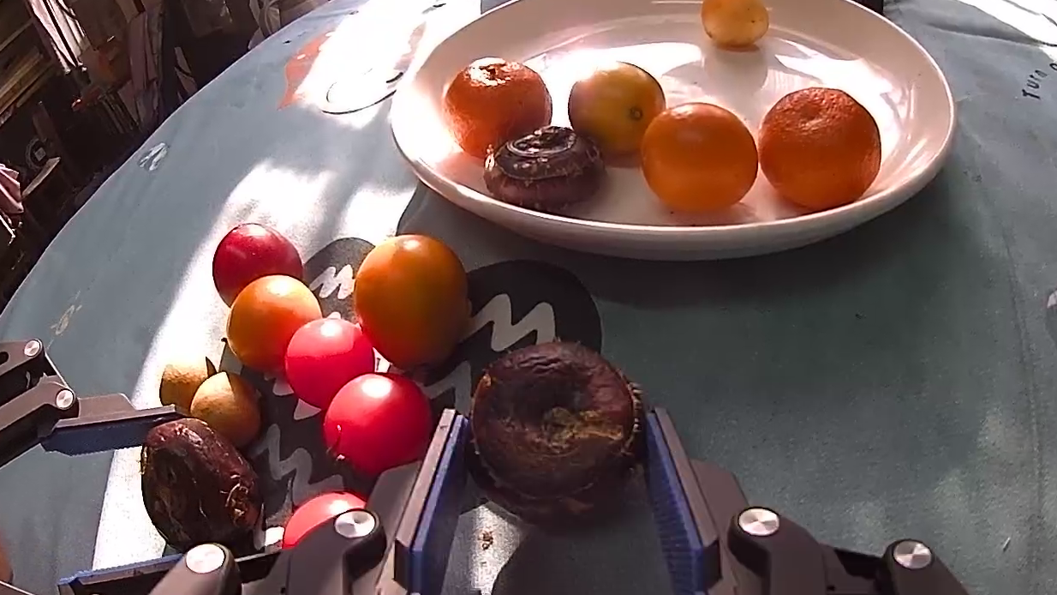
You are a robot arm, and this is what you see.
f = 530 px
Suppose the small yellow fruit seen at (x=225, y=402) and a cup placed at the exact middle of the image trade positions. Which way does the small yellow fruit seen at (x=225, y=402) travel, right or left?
right

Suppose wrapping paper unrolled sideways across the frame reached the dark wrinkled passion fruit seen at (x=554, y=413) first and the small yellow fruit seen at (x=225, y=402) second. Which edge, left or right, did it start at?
right

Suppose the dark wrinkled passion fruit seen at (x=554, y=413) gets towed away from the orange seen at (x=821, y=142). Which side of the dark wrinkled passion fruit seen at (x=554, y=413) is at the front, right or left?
left

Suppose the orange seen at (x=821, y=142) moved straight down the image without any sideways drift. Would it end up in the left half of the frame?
no

